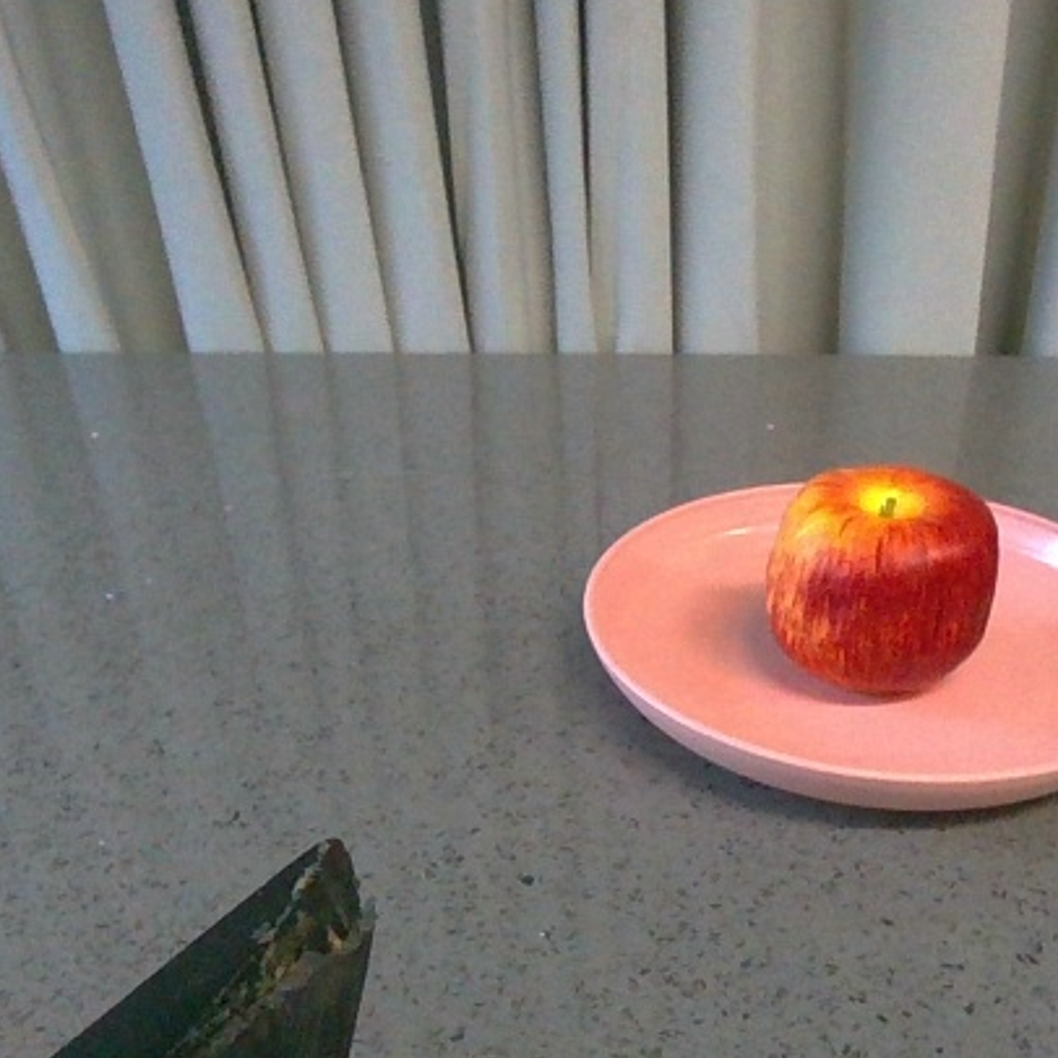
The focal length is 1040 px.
Quick one: is the apple under 2.9 centimetres wide? Write 1 for yes and 0 for no.
Answer: 0
Give the depth of the apple relative to the camera. (Unit: cm)
Answer: 29.4
